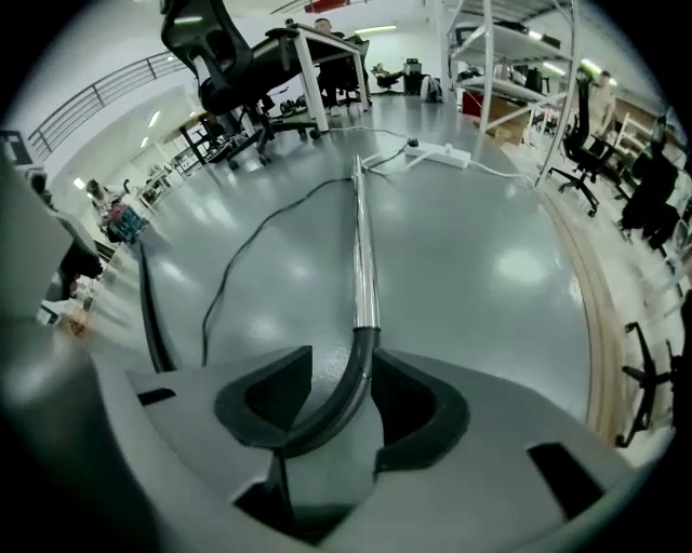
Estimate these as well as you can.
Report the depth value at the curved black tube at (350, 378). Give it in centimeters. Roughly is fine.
16 centimeters.

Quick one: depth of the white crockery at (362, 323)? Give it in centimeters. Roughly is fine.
Can't see any white crockery.

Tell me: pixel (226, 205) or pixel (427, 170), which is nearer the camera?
Pixel (427, 170).

